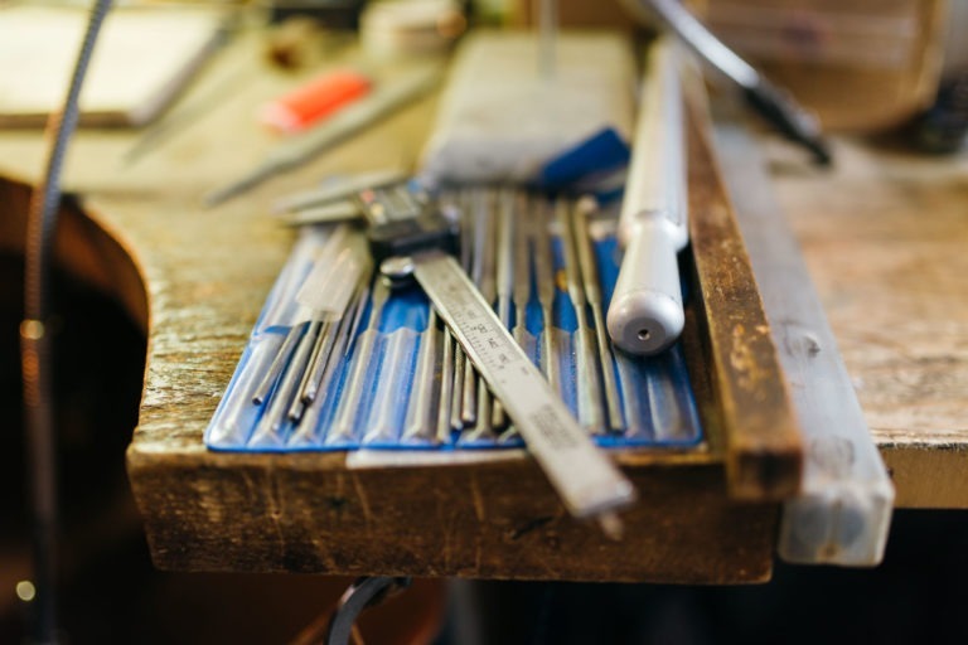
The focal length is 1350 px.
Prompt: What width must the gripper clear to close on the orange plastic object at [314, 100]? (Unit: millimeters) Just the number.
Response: 19

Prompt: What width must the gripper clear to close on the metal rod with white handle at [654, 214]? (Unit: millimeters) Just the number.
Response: 23

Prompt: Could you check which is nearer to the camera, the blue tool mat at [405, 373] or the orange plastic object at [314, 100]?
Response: blue tool mat

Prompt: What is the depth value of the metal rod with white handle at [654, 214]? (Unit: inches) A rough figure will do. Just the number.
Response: 19

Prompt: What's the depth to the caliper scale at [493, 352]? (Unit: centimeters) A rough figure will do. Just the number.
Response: 44

